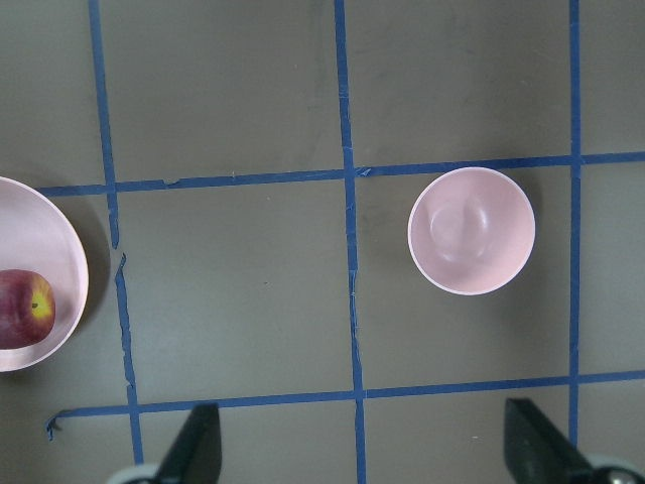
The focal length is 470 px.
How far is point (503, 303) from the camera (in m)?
0.50
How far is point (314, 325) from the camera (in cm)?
49.7
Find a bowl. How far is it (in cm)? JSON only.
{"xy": [471, 224], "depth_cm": 48.4}
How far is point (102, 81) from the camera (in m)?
0.46
